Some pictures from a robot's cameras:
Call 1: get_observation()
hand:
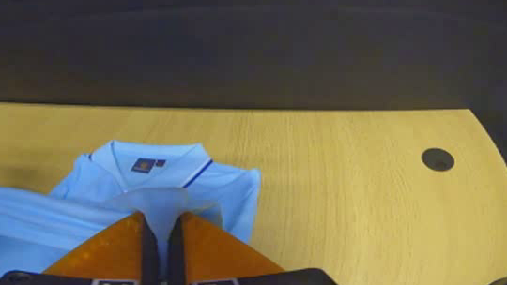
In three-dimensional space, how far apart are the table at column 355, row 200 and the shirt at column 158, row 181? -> 10.5 inches
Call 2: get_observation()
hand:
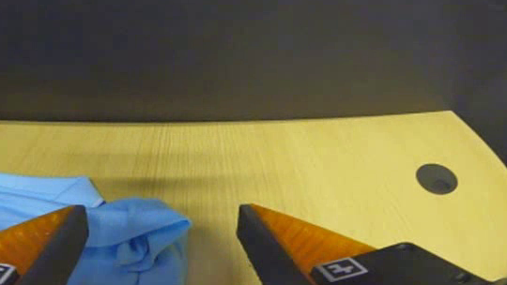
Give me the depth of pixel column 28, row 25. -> 6.3 inches
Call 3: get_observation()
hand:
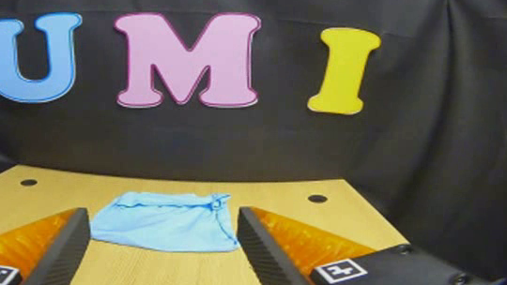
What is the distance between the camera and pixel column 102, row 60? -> 25.1 inches
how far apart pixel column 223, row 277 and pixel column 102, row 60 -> 26.2 inches
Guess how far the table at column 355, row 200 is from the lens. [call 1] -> 13.8 inches
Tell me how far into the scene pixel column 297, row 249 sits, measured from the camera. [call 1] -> 11.6 inches
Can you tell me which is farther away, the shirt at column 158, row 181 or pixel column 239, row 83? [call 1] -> Pixel column 239, row 83
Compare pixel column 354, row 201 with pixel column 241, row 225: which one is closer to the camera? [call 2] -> Pixel column 241, row 225
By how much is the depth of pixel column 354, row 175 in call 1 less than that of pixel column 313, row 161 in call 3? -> 21.6 inches
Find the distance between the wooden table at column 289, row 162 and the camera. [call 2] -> 11.4 inches
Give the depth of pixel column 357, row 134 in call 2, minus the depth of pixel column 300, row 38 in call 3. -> -14.2 inches
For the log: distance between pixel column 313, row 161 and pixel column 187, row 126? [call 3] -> 17.2 inches
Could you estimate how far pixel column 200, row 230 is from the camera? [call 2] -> 8.4 inches
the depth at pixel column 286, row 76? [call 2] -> 11.1 inches
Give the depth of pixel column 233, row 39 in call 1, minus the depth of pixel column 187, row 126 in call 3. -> -17.1 inches
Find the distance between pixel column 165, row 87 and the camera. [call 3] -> 27.8 inches
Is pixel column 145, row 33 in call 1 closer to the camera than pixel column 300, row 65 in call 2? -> No
